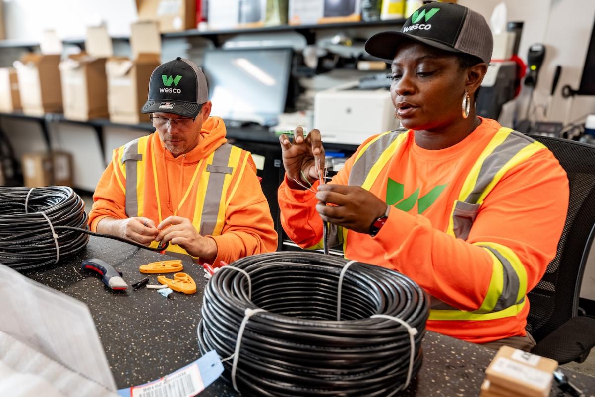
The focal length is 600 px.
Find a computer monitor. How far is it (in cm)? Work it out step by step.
Location: (249, 83)
Edges: (208, 81), (288, 84)
Span in pixels = sqrt((288 - 208)^2 + (84 - 81)^2) = 80 px
True span ≈ 45.8 cm
Distance = focal length * true span / span in pixels = 600 * 45.8 / 80 = 343.5 cm
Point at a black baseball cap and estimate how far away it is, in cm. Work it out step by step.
Location: (176, 89)
Edges: (143, 106), (206, 78)
Span in pixels = sqrt((206 - 143)^2 + (106 - 78)^2) = 69 px
True span ≈ 20.8 cm
Distance = focal length * true span / span in pixels = 600 * 20.8 / 69 = 180.9 cm
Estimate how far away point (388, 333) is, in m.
1.105
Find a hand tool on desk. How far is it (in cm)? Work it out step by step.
Location: (106, 273)
Edges: (86, 259), (127, 288)
Span in pixels = sqrt((127 - 86)^2 + (288 - 259)^2) = 50 px
True span ≈ 12.0 cm
Distance = focal length * true span / span in pixels = 600 * 12.0 / 50 = 144.0 cm
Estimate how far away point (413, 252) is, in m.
1.322
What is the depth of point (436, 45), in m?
1.441
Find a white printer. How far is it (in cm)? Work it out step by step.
Location: (353, 113)
Edges: (314, 116), (393, 110)
Span in pixels = sqrt((393 - 314)^2 + (116 - 110)^2) = 79 px
True span ≈ 34.8 cm
Distance = focal length * true span / span in pixels = 600 * 34.8 / 79 = 264.3 cm
